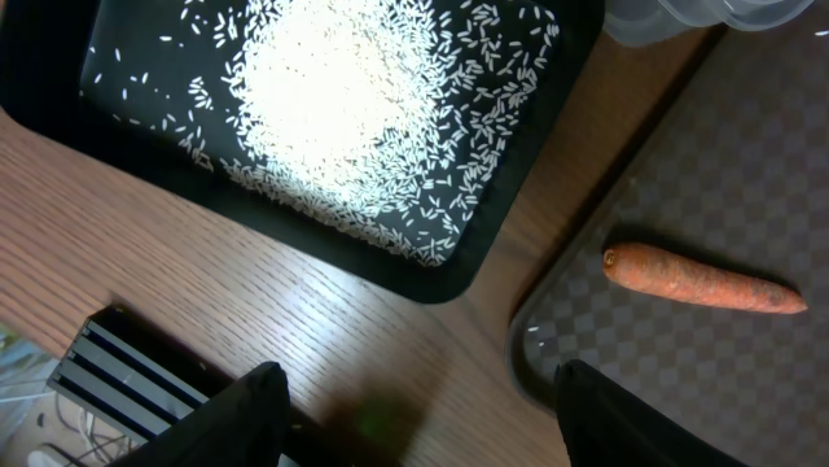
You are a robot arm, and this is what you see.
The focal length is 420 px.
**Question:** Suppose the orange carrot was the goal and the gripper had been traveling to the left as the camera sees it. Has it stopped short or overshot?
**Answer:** Overshot

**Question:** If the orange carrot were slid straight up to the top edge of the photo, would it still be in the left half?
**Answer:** No

